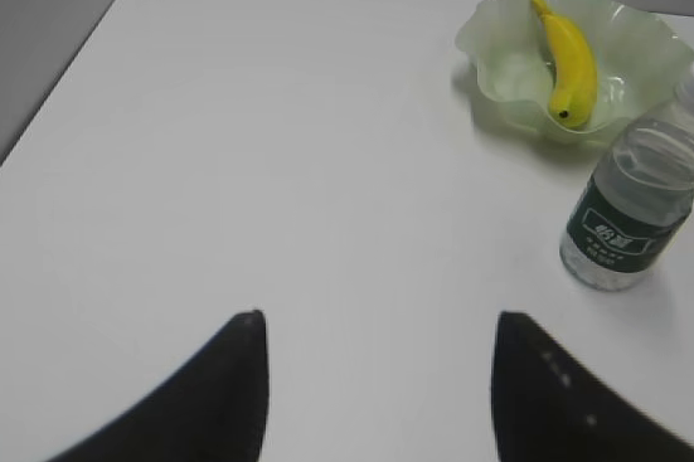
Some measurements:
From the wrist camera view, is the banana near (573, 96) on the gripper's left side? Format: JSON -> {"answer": false}
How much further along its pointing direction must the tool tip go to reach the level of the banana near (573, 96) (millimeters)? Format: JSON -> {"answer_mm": 384}
